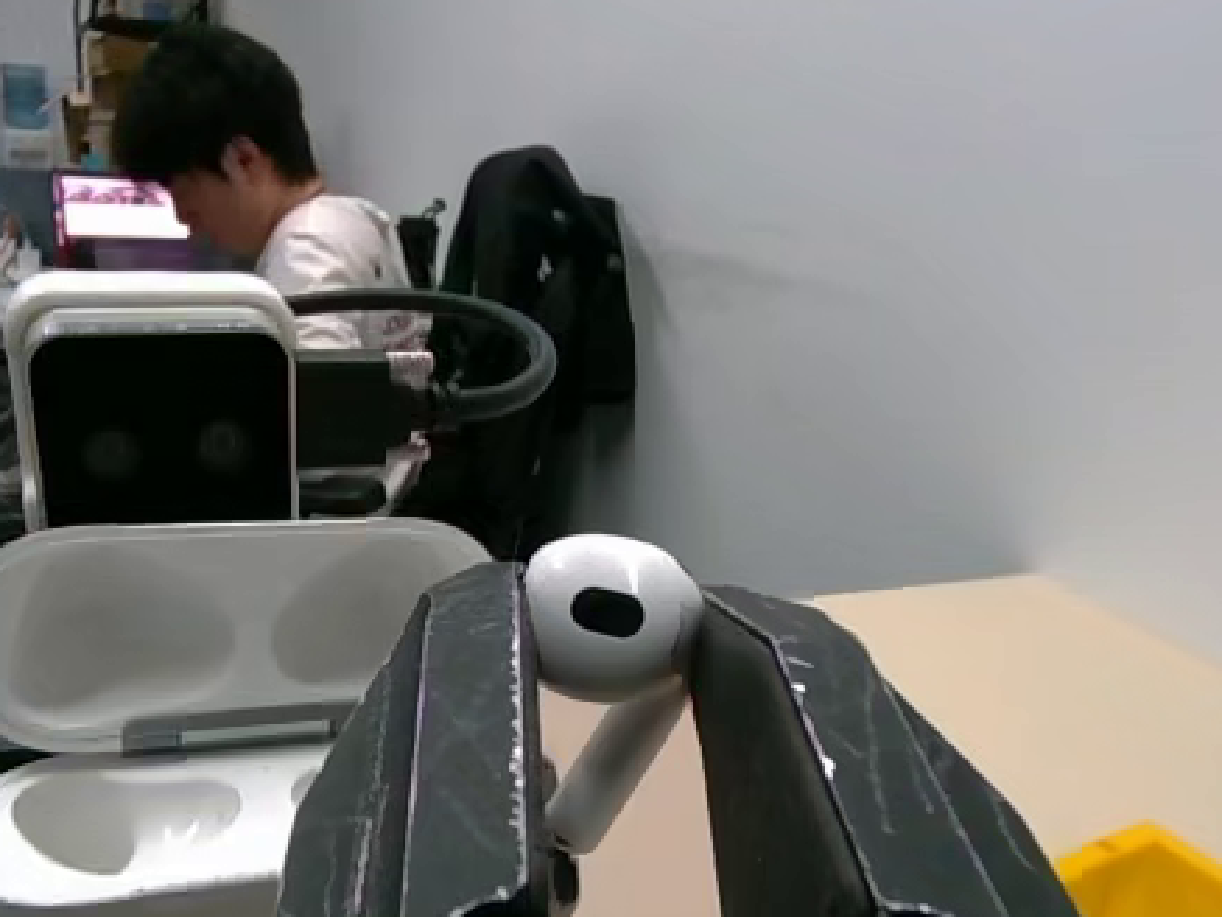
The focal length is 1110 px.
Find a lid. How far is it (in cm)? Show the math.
Location: (132, 641)
Edges: (215, 526), (221, 738)
Span in the image = √((221 − 215)² + (738 − 526)²) = 212 px
Actual span ≈ 2.8 cm
Distance from the camera = focal length × actual span ÷ span in the image = 1110 × 2.8 ÷ 212 = 14.7 cm
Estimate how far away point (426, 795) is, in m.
0.06
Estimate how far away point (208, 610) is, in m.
0.14
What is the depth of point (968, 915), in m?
0.06
